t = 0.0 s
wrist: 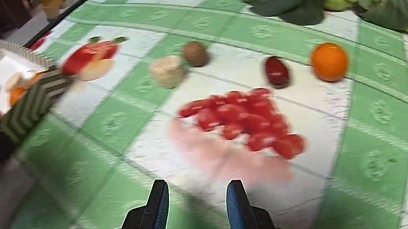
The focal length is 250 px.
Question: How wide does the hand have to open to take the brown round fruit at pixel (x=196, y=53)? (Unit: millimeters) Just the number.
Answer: 26

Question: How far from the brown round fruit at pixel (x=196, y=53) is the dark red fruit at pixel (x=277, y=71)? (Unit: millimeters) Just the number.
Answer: 72

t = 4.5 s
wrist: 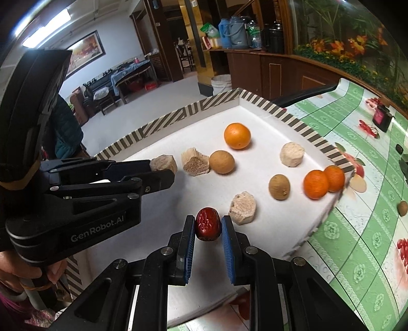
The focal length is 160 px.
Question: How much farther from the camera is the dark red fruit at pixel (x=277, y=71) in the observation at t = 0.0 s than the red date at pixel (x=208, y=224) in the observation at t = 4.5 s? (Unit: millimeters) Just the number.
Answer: 63

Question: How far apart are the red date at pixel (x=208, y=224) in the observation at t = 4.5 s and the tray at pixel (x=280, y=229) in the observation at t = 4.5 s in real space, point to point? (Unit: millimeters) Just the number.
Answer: 75

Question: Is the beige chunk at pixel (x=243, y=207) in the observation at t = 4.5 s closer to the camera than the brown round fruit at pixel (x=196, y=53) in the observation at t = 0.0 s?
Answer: yes

